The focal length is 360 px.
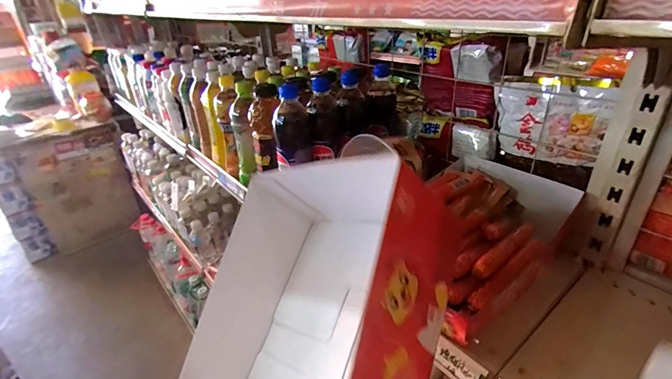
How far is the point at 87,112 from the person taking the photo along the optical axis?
6.188 feet

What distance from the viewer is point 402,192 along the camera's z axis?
0.232 m

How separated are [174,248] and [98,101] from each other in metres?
1.069

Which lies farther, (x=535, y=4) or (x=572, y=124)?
(x=572, y=124)

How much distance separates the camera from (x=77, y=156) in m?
1.979

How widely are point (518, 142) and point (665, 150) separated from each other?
172 millimetres

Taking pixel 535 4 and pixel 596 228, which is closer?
pixel 535 4

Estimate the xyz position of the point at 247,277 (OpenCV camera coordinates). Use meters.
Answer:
(-0.091, 0.090, 0.365)

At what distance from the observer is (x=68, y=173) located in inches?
78.86

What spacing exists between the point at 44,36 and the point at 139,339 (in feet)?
4.967

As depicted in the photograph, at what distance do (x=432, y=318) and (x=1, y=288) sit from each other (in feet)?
8.660

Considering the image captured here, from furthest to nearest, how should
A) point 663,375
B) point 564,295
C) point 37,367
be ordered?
1. point 37,367
2. point 564,295
3. point 663,375

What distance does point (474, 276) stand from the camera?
15.97 inches

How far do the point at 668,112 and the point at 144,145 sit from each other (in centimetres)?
166.7

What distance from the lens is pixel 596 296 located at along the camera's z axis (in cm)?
46.0

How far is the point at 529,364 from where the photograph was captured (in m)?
0.384

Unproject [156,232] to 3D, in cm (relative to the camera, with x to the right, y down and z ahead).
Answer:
(-83.9, 19.9, 165.6)

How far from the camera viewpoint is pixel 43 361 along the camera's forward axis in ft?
5.186

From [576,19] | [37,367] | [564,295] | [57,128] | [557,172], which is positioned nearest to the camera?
[576,19]

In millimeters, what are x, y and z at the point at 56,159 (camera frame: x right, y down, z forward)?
(-1508, -159, 1915)

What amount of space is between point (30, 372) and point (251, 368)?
1.814 meters

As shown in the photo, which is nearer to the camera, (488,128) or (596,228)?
(596,228)

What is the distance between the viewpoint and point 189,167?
141.4 centimetres
